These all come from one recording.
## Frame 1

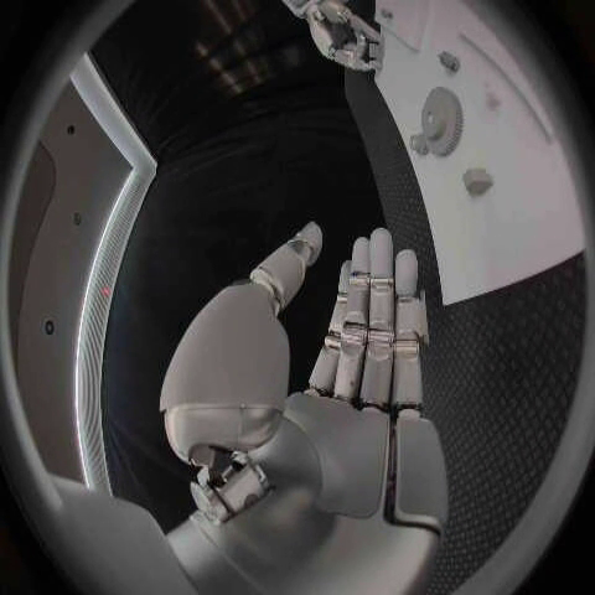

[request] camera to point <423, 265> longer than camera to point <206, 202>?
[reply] No.
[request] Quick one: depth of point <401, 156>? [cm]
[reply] ~21.2 cm.
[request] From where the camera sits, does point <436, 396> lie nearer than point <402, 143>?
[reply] Yes.
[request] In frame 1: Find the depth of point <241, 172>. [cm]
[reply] ~90.8 cm.
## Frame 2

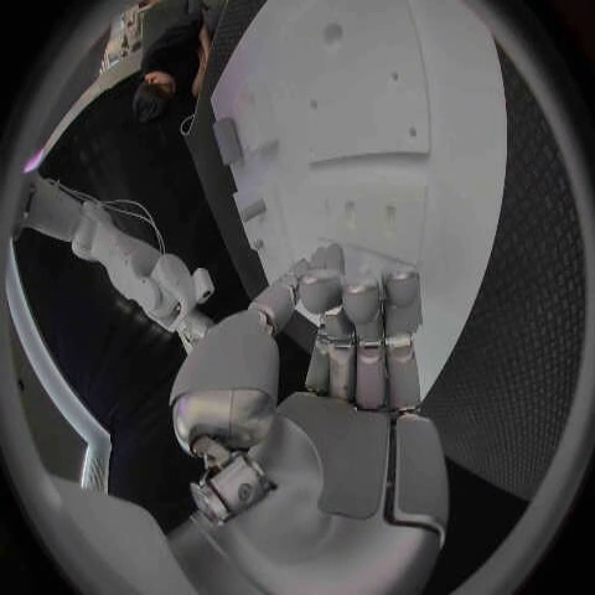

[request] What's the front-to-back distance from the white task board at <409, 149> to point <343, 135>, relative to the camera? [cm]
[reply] ~2.7 cm.
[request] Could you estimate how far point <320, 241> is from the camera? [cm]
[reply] ~19.1 cm.
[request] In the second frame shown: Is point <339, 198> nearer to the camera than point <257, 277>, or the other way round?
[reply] Point <339, 198>.
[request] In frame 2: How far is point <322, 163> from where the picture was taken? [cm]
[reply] ~13.8 cm.
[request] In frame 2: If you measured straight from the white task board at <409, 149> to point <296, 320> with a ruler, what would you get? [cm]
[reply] ~34.5 cm.
